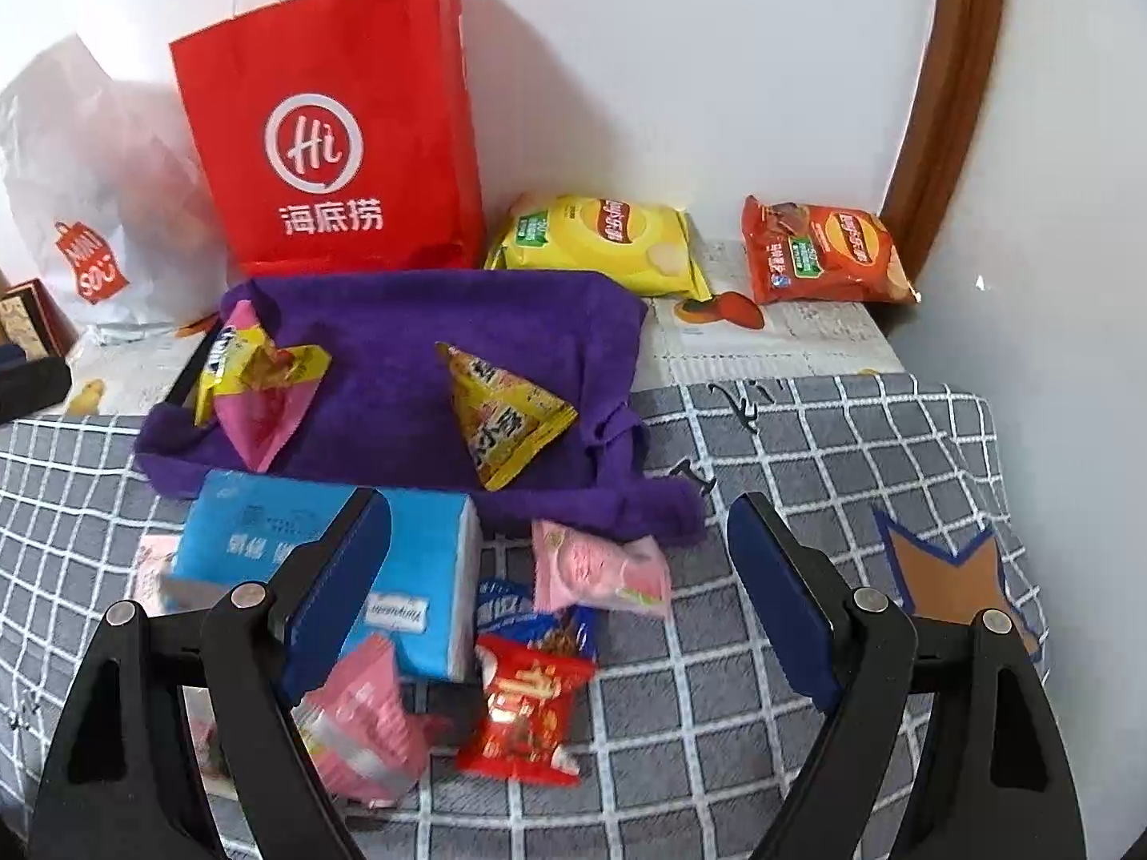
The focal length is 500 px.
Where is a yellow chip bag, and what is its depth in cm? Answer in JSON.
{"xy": [607, 240], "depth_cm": 41.2}
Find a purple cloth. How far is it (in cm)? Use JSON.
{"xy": [423, 332], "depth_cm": 37.9}
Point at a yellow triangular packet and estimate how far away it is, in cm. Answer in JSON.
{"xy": [507, 416], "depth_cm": 28.0}
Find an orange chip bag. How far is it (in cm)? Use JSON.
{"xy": [823, 252], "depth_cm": 41.8}
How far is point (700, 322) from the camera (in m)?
0.40
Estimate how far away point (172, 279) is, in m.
0.35
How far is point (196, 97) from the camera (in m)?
0.26
